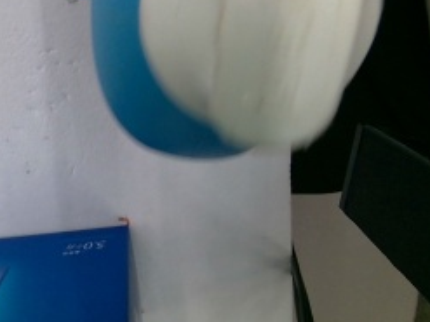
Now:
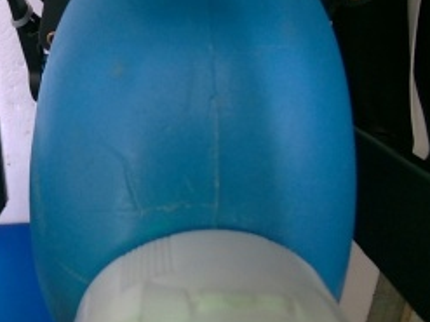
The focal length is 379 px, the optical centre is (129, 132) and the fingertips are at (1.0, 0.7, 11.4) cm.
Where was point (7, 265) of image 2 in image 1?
[31, 273]
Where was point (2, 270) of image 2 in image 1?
[26, 278]
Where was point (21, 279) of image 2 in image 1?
[47, 285]
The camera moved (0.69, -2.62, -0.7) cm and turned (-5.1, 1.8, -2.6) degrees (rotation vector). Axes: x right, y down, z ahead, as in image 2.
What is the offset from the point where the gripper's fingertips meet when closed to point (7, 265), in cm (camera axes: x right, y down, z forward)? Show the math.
Same point in image 1: (31, 273)
Lens distortion: small
Without the rotation = (31, 273) rotated by (5.1, -1.8, 2.6) degrees = (16, 232)
Parallax in y = 232 - 265 = -33 px
Pixels from centre = 232 - 132 = 100 px
Depth = (focal length * move down - pixels from centre * move ahead) / parallax = (379 * (-2.62) - 100 * (-0.7)) / (-33) = (-992.98 - (-70)) / (-33) = -922.98 / (-33) = 28.0 cm
Right of the camera = (x - centre x) * depth / focal length = (7 - 129) * 28.0 / 379 = -9.0 cm
Down from the camera = (y - centre y) * depth / focal length = (265 - 132) * 28.0 / 379 = 9.8 cm
From the fingertips = (right, down, depth) - fingertips = (-9.0, 9.8, 28.0) - (1.0, 0.7, 11.4) = (-10.0, 9.1, 16.6) cm
Is that point where the fingertips would close? no
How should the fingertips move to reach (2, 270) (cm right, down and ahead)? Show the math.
Same point in image 1: (26, 278)
Lens distortion: small
Without the rotation = (26, 278) rotated by (5.1, -1.8, 2.6) degrees = (11, 237)
Parallax in y = 237 - 270 = -33 px
Pixels from centre = 237 - 132 = 105 px
Depth = (focal length * move down - pixels from centre * move ahead) / parallax = (379 * (-2.62) - 105 * (-0.7)) / (-33) = (-992.98 - (-73.5)) / (-33) = -919.48 / (-33) = 27.9 cm
Right of the camera = (x - centre x) * depth / focal length = (2 - 129) * 27.9 / 379 = -9.3 cm
Down from the camera = (y - centre y) * depth / focal length = (270 - 132) * 27.9 / 379 = 10.2 cm
From the fingertips = (right, down, depth) - fingertips = (-9.3, 10.2, 27.9) - (1.0, 0.7, 11.4) = (-10.3, 9.5, 16.5) cm
Is that point where the fingertips would close? no
